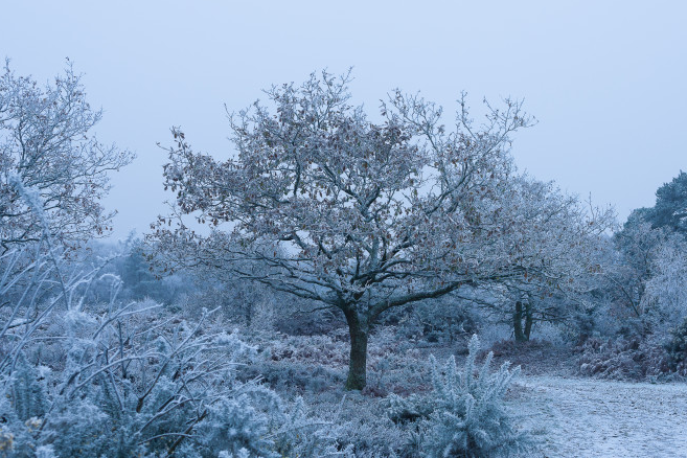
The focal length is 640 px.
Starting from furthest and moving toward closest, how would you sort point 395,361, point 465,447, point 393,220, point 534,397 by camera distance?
point 395,361
point 534,397
point 393,220
point 465,447

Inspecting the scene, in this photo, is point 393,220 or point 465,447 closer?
point 465,447

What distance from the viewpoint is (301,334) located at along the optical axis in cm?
2297

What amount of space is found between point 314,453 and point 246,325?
15776 millimetres

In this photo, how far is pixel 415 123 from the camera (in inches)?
382

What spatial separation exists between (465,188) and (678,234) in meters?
18.2

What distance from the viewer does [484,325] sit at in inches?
935

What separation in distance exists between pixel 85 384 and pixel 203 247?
6.50m

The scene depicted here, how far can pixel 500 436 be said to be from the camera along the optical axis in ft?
18.5

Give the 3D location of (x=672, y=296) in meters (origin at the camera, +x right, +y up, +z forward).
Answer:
(9.15, -1.89, 17.65)

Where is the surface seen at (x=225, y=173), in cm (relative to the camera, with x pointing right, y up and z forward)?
(-167, 78, 924)

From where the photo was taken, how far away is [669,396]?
1054cm

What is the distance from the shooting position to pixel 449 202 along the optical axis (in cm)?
954

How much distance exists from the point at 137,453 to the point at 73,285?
89 centimetres

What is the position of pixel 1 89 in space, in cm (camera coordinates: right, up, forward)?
(-525, 212, 1020)

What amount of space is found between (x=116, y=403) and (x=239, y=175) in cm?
593

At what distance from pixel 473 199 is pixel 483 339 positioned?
48.9 ft

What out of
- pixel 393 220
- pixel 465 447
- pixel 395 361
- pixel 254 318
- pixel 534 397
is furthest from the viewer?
pixel 254 318

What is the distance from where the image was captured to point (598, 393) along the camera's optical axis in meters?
11.3

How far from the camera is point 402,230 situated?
8.82m

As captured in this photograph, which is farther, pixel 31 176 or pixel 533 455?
pixel 31 176

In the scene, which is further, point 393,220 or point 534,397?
point 534,397

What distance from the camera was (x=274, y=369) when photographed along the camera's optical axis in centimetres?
1125
